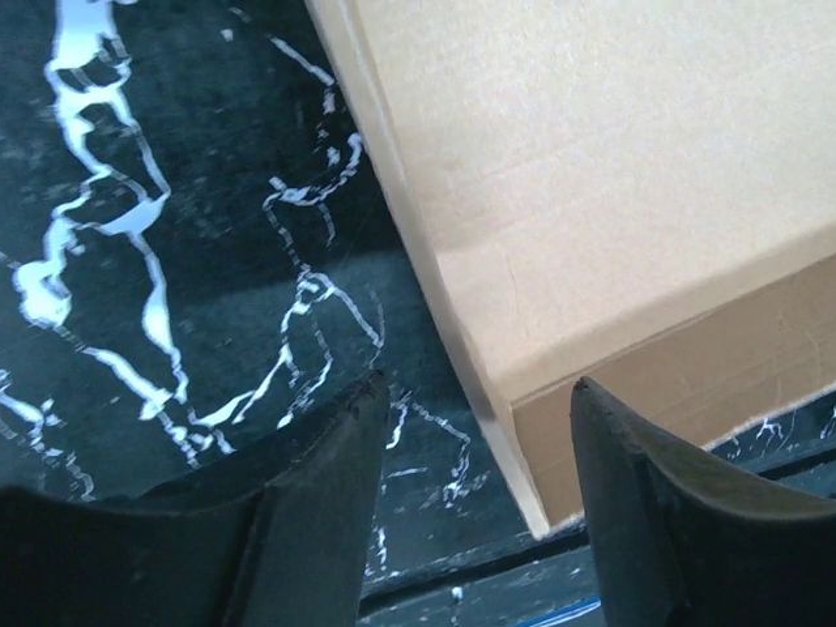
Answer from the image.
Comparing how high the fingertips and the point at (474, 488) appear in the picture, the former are higher.
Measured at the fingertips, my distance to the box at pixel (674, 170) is 11.0 cm.
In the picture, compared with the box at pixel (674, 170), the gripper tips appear lower.
